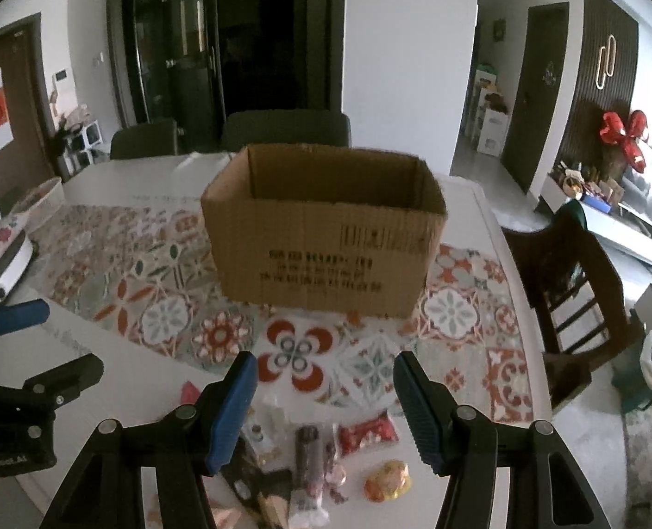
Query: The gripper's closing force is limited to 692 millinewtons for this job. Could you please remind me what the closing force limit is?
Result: 692 millinewtons
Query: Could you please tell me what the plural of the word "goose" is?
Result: Geese
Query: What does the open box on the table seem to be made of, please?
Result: Brown cardboard
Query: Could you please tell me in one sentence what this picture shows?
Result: It shows a dining table with an open box and several small wrapped items on it, with black gripper parts reaching in from the bottom and left edges.
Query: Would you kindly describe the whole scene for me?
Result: A light-coloured table with a patterned runner stands in a home, holding an open box and a small group of packaged items. Chairs are placed around the table, and black gripper parts are visible in the foreground. In the background there are doors, a hallway and some shiny red balloons.
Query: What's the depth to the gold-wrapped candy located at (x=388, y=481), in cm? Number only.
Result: 18.3
